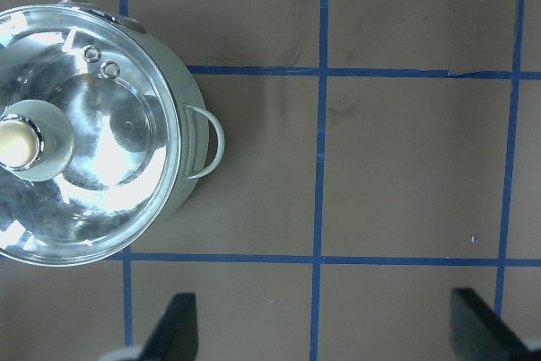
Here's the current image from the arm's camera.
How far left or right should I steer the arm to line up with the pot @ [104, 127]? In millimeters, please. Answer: Relative to the jaws, the side-to-side position of the pot is 194 millimeters to the left.
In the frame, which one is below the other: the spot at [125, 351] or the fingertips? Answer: The spot at [125, 351] appears below the fingertips in the frame.
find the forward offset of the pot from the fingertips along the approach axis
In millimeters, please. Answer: The remaining forward travel before the fingers are even with the pot is 253 millimeters.
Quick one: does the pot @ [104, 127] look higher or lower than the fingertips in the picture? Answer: In the picture, the pot @ [104, 127] appears higher than the fingertips.
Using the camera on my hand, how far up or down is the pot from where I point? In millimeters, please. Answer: In the eye-in-hand camera, the up/down gap between the gripper's aim and the pot is 52 millimeters up.
